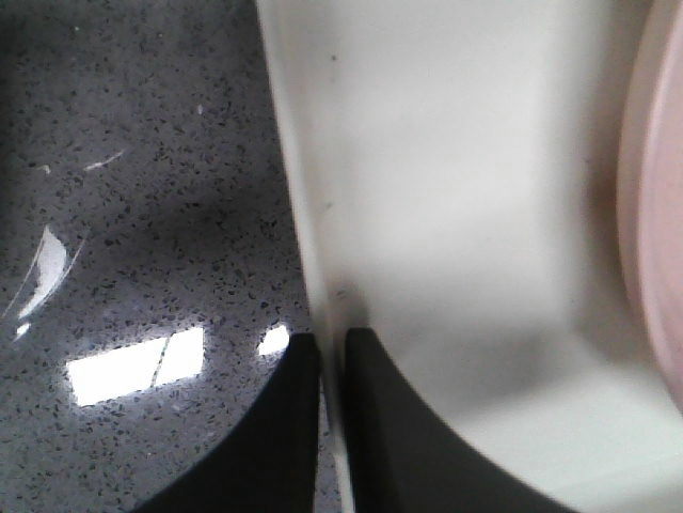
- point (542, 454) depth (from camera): 6 in
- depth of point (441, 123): 5 in
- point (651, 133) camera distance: 4 in
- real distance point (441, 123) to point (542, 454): 4 in
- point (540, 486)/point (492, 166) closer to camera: Point (492, 166)
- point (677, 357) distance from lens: 5 in
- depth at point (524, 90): 5 in
